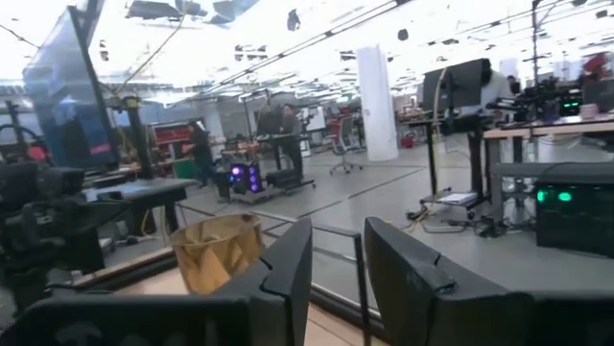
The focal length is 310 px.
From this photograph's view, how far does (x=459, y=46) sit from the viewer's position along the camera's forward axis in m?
4.539

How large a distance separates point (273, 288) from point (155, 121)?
530.0 centimetres

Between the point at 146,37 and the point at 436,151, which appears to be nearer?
the point at 436,151

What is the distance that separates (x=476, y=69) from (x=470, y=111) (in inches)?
14.67

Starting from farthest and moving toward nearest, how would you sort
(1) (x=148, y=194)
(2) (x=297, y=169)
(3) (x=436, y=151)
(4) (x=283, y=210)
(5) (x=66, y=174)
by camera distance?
(2) (x=297, y=169) → (4) (x=283, y=210) → (3) (x=436, y=151) → (1) (x=148, y=194) → (5) (x=66, y=174)

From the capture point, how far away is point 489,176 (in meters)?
2.558

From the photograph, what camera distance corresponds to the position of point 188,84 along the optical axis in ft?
15.987

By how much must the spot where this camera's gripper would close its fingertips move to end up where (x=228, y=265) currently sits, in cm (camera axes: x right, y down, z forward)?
(-8.4, 6.7, 18.1)

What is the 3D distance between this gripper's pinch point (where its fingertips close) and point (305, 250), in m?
0.030

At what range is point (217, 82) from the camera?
5077 millimetres

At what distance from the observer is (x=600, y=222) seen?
6.367 feet

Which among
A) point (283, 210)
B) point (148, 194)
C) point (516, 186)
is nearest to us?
point (148, 194)

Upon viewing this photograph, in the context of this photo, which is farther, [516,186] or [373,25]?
[373,25]

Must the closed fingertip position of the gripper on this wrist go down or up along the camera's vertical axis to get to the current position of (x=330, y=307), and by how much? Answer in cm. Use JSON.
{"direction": "down", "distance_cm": 18.9}

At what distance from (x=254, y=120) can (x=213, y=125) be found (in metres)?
0.674

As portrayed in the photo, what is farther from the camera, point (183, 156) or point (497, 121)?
point (183, 156)

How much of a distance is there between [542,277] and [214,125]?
4.530 m

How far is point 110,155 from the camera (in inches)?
35.53

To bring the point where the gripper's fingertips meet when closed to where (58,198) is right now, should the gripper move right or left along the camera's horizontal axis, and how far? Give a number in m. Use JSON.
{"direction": "left", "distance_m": 0.429}

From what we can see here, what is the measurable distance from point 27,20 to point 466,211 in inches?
174.58

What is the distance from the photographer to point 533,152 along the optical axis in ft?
8.242

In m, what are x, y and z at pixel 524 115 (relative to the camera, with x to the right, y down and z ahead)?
(1.830, -0.495, 2.608)

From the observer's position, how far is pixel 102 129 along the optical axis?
35.36 inches

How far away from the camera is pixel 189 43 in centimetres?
473.8

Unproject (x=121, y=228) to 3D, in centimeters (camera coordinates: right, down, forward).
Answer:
(-204.8, 59.0, 339.9)

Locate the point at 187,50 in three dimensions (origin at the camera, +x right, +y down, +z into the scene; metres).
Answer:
(-1.840, -1.894, 4.742)

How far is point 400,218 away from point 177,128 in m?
3.542
